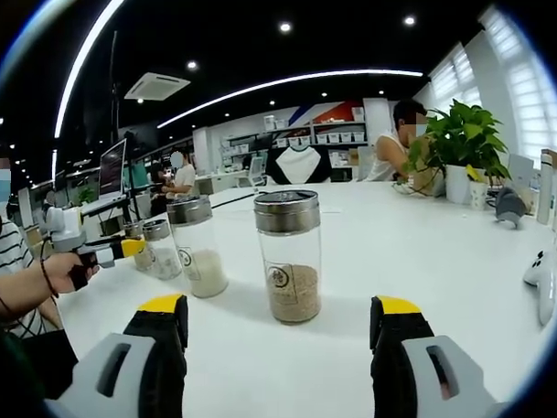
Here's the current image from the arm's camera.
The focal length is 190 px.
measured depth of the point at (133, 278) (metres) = 0.255
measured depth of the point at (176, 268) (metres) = 0.266
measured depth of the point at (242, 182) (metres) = 3.591
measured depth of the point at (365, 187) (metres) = 0.843
